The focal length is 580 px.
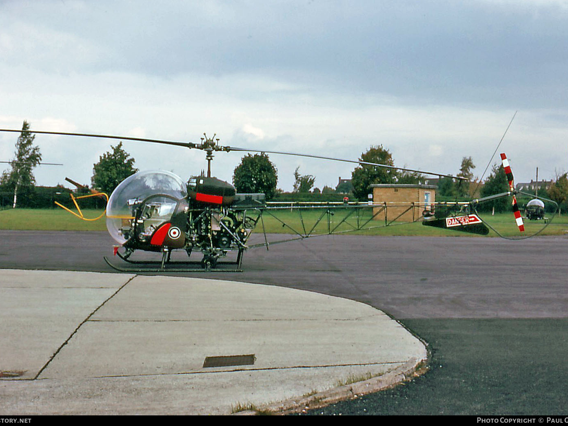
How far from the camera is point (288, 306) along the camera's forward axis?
9.70 m

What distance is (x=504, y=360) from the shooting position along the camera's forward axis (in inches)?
261

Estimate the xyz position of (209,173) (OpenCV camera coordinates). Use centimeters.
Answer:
(-172, -91, 1329)

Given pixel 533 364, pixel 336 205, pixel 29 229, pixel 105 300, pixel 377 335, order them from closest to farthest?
pixel 533 364
pixel 377 335
pixel 105 300
pixel 336 205
pixel 29 229

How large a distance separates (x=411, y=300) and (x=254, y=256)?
8.73 m

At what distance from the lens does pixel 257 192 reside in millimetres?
17145

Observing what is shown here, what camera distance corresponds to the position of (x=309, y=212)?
53.1ft

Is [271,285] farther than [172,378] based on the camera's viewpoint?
Yes

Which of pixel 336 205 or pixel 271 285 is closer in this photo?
pixel 271 285

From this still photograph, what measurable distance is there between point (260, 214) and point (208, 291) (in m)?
3.89

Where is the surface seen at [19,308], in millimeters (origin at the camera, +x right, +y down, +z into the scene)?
(-4142, 1498, 9070)

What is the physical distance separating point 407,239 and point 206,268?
50.4 feet

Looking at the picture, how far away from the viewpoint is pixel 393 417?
16.0 ft

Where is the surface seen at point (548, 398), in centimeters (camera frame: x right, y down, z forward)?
(244, 172, 532)

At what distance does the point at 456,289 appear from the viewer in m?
12.0

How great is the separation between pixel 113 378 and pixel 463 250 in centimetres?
1797

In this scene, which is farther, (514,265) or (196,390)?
(514,265)

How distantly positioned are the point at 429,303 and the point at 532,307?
177 cm

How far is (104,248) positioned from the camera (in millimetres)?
20395

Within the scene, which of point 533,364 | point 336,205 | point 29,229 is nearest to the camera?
point 533,364

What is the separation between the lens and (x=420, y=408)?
5.09 meters

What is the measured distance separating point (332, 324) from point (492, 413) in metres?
3.61

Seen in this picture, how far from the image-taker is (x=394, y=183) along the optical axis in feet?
121
